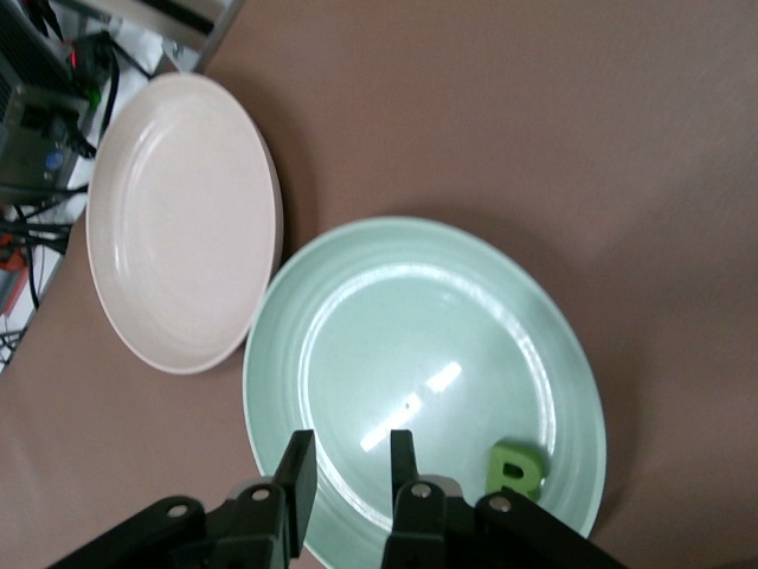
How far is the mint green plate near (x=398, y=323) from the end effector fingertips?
3.7 in
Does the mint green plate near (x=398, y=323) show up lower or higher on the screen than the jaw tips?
higher
